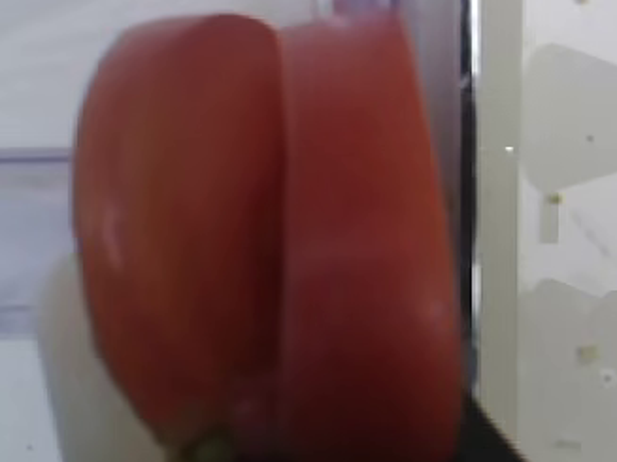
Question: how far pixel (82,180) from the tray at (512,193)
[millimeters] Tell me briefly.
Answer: 81 mm

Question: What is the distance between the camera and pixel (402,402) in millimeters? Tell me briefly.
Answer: It's roughly 86 mm from the lens.

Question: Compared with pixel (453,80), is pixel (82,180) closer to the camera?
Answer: Yes

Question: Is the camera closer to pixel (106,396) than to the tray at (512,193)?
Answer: Yes

